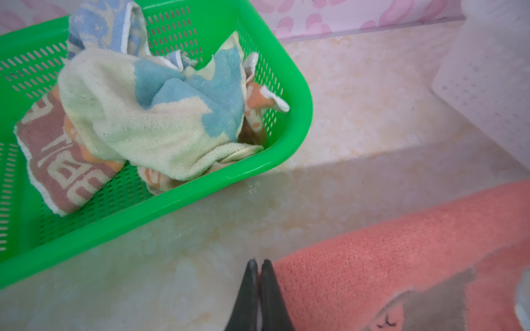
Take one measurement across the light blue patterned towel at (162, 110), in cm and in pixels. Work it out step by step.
True size ≈ 17.2 cm
Endpoints: (71, 120), (244, 103)
Size in pixels = √((244 − 71)² + (120 − 103)²) = 174 px
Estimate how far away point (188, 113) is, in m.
0.156
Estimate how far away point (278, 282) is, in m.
0.098
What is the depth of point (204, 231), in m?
0.216
